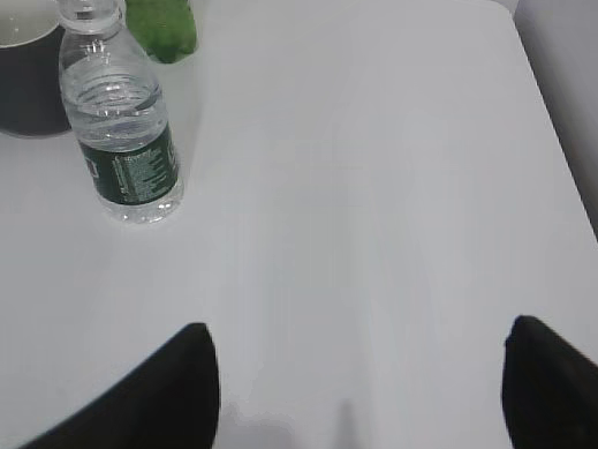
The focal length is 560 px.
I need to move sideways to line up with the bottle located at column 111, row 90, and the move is 14.5 centimeters to the left.
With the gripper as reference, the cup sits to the left.
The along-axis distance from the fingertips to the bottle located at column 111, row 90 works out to 24.8 centimeters.
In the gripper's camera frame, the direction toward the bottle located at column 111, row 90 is up.
